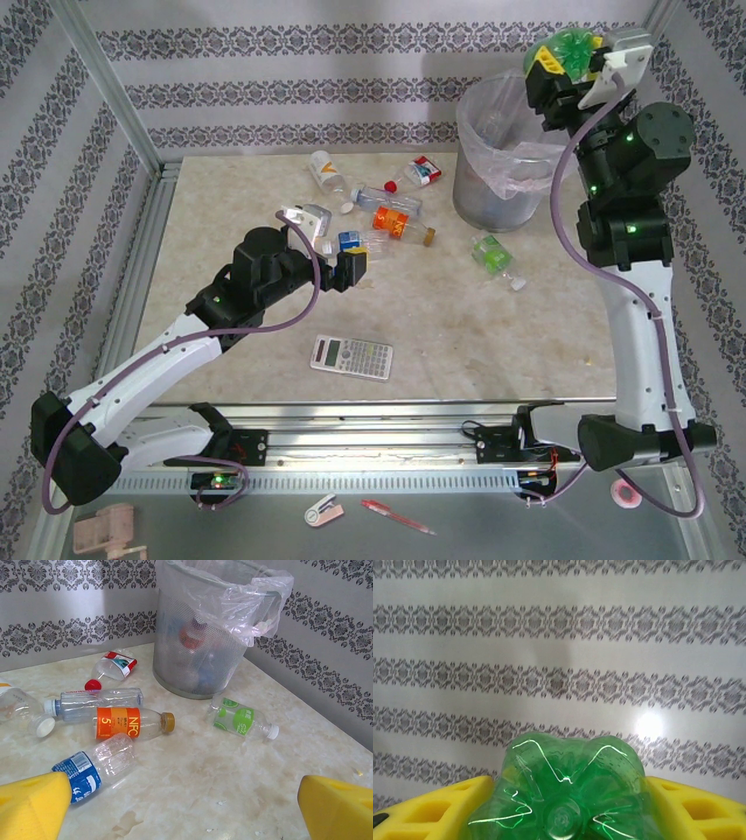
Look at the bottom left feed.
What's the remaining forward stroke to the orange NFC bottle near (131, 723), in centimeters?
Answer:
Around 28.4 centimeters
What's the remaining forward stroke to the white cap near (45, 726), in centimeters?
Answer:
Around 26.2 centimeters
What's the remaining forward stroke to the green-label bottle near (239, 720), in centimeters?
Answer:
Around 35.3 centimeters
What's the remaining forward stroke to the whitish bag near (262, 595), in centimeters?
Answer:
Around 35.9 centimeters
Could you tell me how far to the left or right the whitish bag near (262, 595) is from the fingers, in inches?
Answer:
Right by 5.2 inches
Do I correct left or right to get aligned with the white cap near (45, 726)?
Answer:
Left
